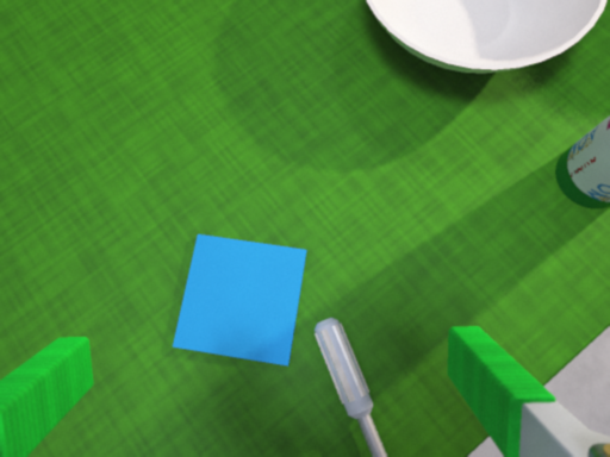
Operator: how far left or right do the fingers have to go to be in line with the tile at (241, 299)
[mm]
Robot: The left-right offset of the tile at (241, 299) with respect to the end effector is 28 millimetres to the left.
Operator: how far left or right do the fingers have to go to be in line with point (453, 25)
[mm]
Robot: The left-right offset of point (453, 25) with respect to the end effector is 119 millimetres to the right.
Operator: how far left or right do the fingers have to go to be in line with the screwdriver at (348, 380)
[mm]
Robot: The left-right offset of the screwdriver at (348, 380) with respect to the end effector is 36 millimetres to the right.
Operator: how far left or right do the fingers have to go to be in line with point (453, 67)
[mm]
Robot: The left-right offset of point (453, 67) with respect to the end effector is 102 millimetres to the right.
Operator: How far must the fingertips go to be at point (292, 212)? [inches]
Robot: The gap from the gripper tips to point (292, 212) is around 7 inches.
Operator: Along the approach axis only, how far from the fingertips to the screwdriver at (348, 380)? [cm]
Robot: The forward distance from the fingertips along the tool axis to the screwdriver at (348, 380) is 11 centimetres.
